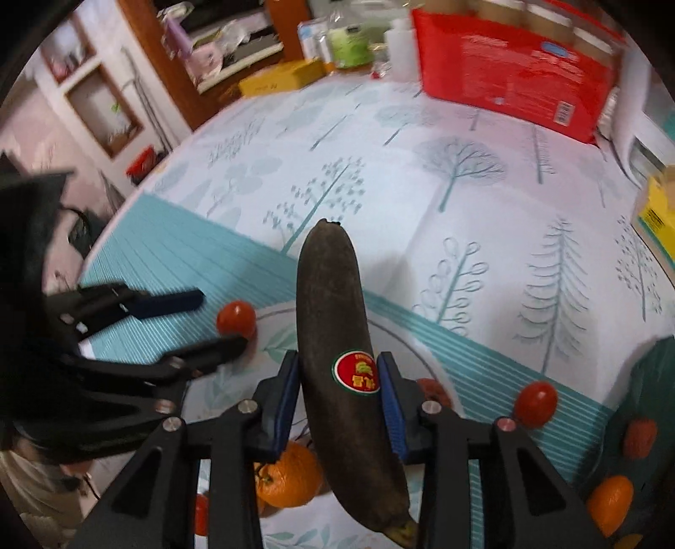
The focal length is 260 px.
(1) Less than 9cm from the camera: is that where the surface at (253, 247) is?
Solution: no
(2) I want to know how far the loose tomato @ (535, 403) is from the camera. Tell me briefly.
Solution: The loose tomato @ (535, 403) is at a depth of 9.5cm.
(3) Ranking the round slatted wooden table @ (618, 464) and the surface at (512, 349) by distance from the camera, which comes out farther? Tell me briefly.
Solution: I don't see any round slatted wooden table in this image.
